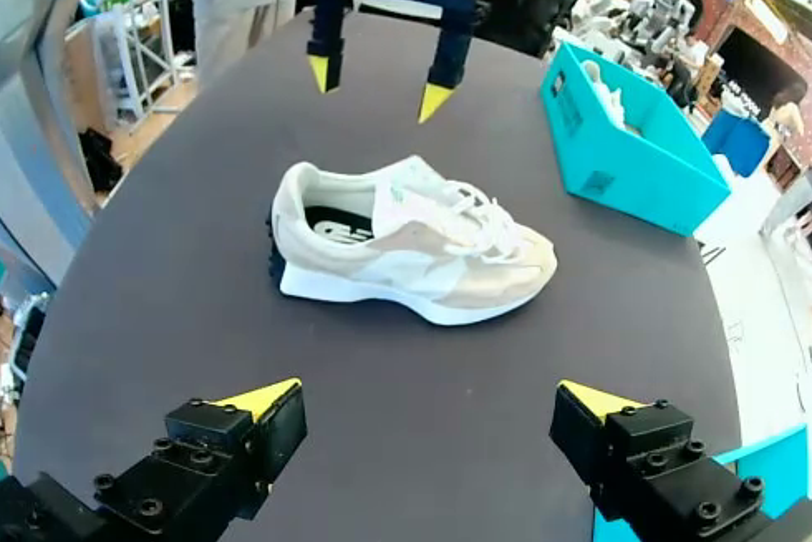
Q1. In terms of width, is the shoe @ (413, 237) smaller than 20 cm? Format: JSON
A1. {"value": true}

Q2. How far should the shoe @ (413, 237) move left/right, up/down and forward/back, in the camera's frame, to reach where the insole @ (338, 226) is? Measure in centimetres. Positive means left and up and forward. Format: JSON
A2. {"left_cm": 7.5, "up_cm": 1.6, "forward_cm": 6.3}

